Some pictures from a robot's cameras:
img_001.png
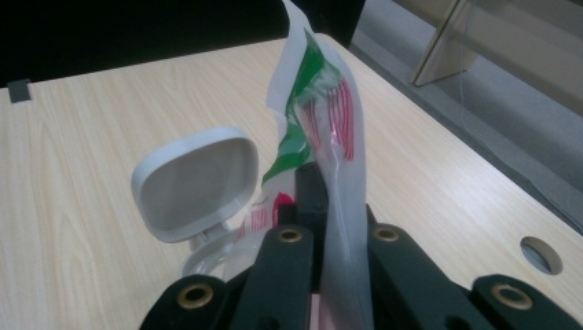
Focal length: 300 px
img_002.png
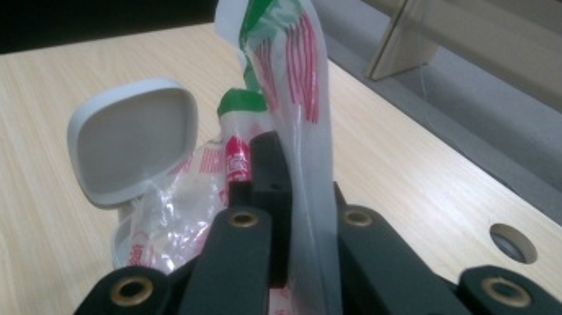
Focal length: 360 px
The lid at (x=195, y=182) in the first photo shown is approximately 2.9 inches in width.
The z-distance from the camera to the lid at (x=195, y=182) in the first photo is 6.7 inches.
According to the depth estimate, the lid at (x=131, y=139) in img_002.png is 7.8 inches from the camera.
